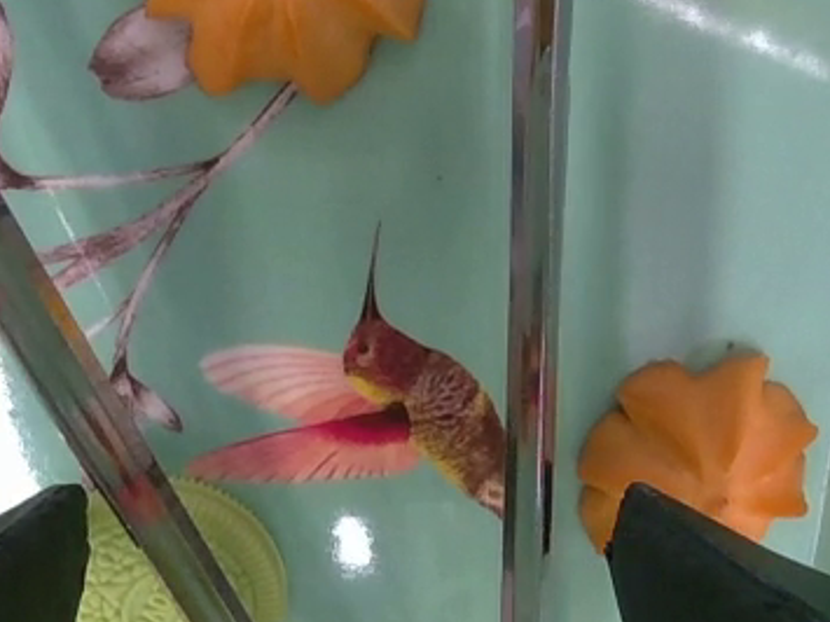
Is the gripper lined up with the green tray at (x=695, y=122) to within 30 mm?
Nope
From the fingertips, how far forward (along the gripper axis) is the green tray at (x=695, y=122)?
45 mm
Side offset from my fingertips to the green cookie at (x=160, y=599)?
Left 32 mm
